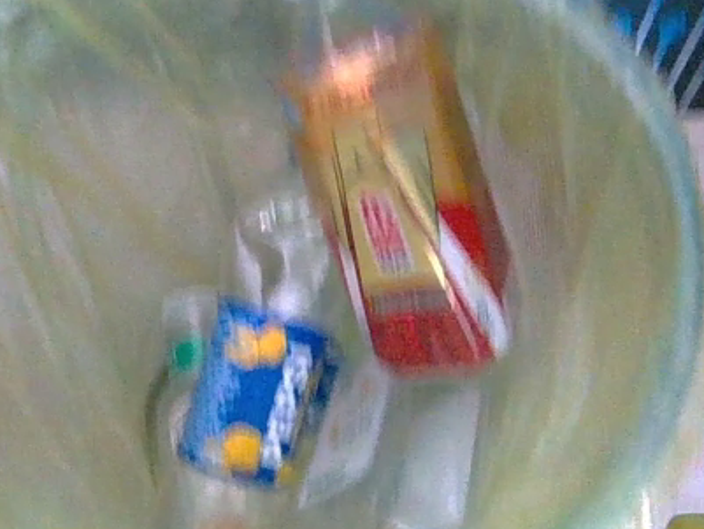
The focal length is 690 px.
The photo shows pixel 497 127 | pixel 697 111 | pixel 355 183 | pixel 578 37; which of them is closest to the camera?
pixel 578 37

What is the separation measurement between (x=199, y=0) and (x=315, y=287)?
0.430 feet

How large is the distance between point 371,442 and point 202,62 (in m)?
0.186

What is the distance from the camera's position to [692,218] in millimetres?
192

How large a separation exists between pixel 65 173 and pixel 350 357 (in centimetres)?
15.9

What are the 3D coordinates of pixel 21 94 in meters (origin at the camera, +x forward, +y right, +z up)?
(0.263, -0.129, 0.067)

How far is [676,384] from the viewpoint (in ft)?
0.552

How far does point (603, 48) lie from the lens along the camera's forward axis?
22.7 centimetres

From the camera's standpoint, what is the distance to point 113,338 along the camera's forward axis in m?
0.357

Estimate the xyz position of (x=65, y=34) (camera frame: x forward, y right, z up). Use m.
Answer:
(0.263, -0.112, 0.090)

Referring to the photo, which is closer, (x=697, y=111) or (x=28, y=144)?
(x=28, y=144)

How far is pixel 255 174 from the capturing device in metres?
0.361

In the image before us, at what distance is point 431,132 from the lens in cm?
25.5

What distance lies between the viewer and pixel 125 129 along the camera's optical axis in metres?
0.308

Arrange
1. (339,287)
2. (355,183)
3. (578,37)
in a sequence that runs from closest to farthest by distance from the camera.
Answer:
(578,37), (355,183), (339,287)

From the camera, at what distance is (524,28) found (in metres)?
0.250

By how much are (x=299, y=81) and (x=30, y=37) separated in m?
0.105

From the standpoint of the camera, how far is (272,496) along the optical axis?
31.1 centimetres

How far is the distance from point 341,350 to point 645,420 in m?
0.189

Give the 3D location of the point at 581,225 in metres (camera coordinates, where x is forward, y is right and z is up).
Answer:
(0.244, 0.079, 0.013)

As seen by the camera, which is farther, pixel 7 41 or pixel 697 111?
pixel 697 111

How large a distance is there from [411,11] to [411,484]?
0.192 meters

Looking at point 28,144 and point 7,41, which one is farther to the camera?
point 28,144
